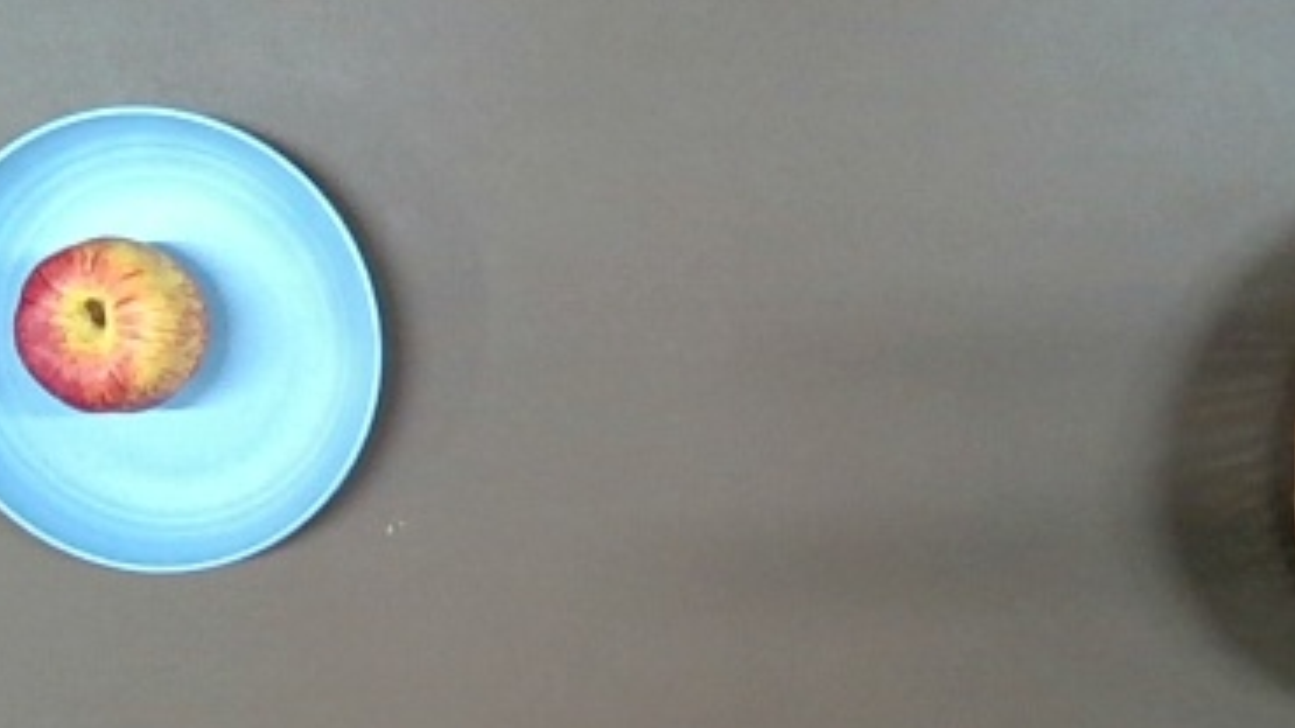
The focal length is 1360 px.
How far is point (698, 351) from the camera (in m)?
0.604
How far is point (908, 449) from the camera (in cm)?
61.4
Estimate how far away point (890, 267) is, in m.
0.597
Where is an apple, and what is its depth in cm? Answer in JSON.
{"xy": [113, 320], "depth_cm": 53.6}
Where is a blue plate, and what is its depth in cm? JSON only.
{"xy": [197, 481], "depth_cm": 60.4}
